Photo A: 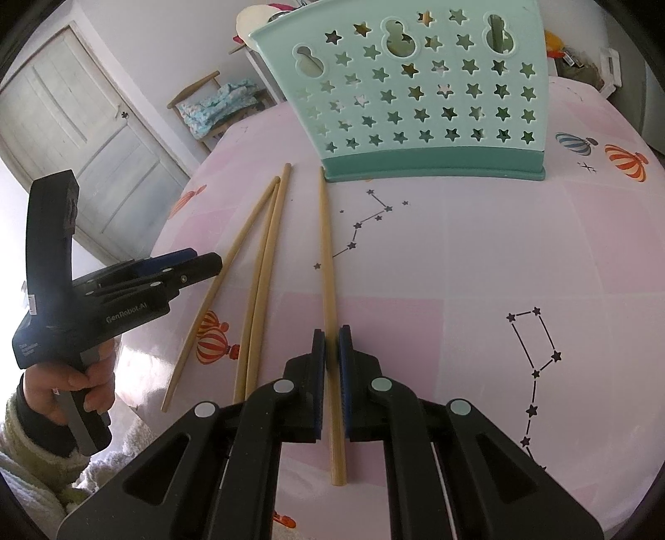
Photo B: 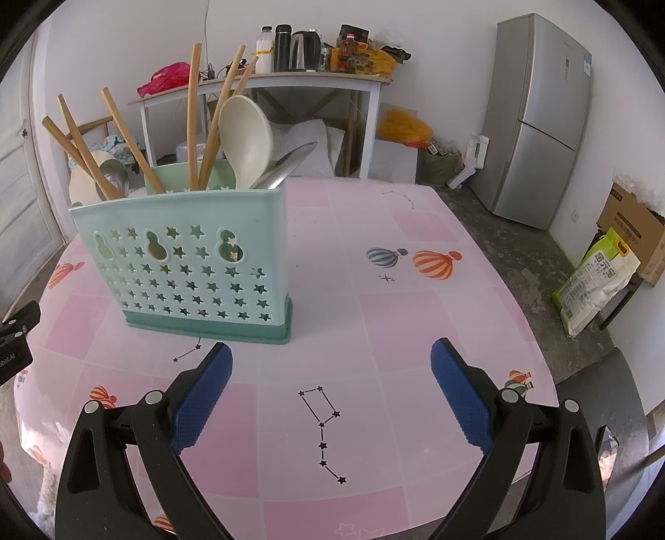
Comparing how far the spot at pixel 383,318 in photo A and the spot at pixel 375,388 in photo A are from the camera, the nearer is the spot at pixel 375,388 in photo A.
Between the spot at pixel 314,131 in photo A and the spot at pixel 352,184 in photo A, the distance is 5.3 centimeters.
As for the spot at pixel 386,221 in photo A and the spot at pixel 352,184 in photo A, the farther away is the spot at pixel 352,184 in photo A.
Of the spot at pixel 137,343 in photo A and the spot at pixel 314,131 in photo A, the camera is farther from the spot at pixel 137,343 in photo A.
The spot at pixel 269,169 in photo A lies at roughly 27.9 centimeters from the camera.
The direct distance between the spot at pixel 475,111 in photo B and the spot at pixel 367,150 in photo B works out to 156.2 centimeters.
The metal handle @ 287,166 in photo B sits 14.8 centimeters from the camera.
